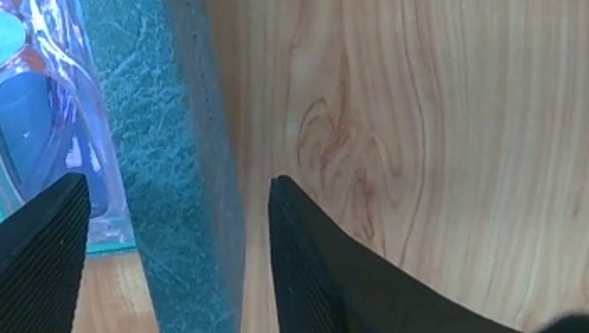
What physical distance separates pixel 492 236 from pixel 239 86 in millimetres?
99

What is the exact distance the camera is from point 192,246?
15.9 centimetres

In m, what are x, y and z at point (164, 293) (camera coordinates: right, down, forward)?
(-0.030, 0.028, 0.163)

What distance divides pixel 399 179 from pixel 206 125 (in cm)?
9.6

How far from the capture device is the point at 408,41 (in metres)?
0.228

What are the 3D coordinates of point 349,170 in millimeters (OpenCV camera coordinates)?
(17, 1, 244)

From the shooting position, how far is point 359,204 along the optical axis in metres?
0.249

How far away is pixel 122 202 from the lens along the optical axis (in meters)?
0.215

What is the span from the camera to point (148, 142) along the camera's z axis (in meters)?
0.149

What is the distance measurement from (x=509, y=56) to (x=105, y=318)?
16.6 centimetres

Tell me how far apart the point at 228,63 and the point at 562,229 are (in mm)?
124

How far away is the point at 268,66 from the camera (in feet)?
0.752

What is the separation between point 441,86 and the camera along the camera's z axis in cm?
23.4

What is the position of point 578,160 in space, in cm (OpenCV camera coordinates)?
(9.0, -0.3, 24.5)

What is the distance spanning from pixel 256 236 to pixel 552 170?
9.9cm

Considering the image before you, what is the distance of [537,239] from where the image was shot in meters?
0.256

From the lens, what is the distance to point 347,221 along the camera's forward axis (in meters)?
0.251
